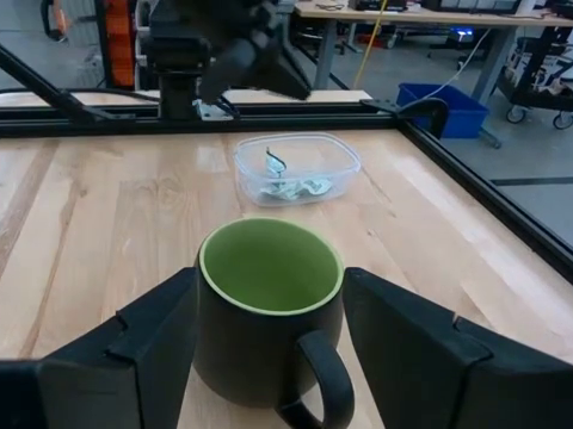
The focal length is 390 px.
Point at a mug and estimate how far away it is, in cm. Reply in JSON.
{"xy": [271, 269], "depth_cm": 26.7}
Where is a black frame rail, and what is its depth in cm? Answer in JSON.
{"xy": [69, 118], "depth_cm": 55.4}
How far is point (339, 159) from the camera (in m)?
0.55
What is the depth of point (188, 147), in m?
0.56
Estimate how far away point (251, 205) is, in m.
0.45
